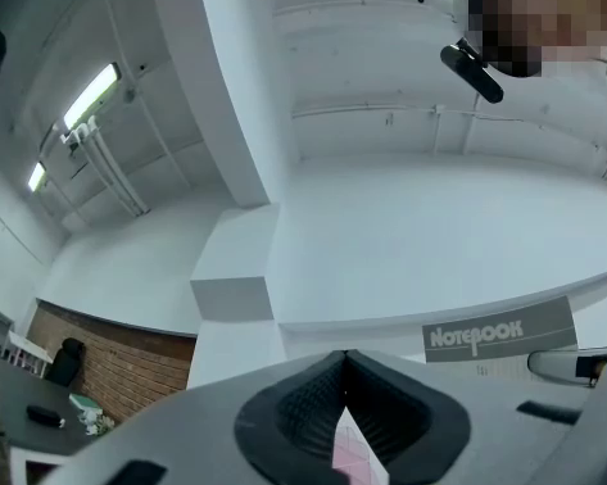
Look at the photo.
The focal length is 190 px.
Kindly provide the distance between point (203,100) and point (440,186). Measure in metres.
Straight-line distance, point (203,100) to point (440,186): 1.57 m.
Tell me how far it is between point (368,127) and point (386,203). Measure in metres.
Between point (368,127) and point (386,203), the distance is 0.91 m.
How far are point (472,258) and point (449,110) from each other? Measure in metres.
A straight line from point (472,258) to point (449,110) would be 1.39 m long.
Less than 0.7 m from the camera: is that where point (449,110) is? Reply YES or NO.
NO
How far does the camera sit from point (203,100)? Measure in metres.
From the lens, point (203,100) is about 0.77 m away.
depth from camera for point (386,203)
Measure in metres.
As far as I can tell, point (386,203) is 1.21 m from the camera.
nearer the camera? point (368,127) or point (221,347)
Point (368,127) and point (221,347) differ in depth, and the closer of them is point (221,347).
